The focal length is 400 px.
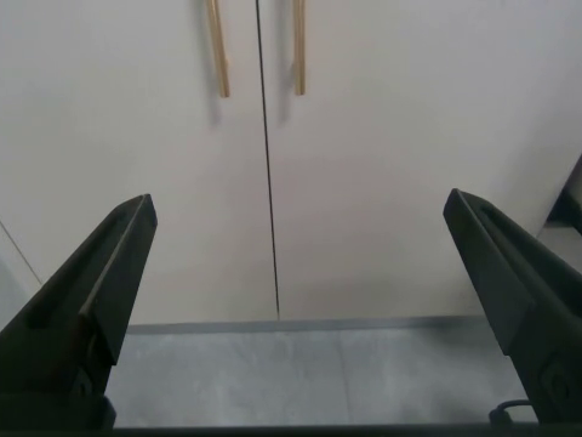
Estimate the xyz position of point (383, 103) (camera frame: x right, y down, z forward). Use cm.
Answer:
(9.4, -11.9, 41.6)

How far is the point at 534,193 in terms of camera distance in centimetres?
51.3

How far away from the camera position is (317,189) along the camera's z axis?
48.7 cm

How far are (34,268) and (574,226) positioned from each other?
74.6 centimetres

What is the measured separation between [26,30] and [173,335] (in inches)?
22.88

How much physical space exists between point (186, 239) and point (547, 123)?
0.453 m

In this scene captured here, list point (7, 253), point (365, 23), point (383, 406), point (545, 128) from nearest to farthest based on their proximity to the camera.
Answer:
point (365, 23) → point (545, 128) → point (7, 253) → point (383, 406)

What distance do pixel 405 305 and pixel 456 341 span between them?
0.190 m

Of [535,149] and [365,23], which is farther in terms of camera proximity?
[535,149]

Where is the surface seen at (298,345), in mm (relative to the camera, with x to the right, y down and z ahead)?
(12, 242, 757)

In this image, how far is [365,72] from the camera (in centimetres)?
39.3

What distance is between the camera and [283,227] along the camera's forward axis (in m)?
0.527

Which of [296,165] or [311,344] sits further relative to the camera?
[311,344]

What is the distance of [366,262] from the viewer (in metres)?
0.582

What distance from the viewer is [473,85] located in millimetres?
409

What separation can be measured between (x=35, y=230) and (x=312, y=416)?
51.8 centimetres

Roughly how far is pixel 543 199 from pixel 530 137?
107 mm

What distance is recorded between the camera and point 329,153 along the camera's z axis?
17.84 inches

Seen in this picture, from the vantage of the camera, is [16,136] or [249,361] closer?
[16,136]

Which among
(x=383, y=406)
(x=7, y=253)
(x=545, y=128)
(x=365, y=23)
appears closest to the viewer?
(x=365, y=23)

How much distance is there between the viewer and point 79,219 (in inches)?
19.70

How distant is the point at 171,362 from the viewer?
2.389 feet

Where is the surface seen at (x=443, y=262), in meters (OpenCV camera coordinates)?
(0.220, 0.065, 0.590)
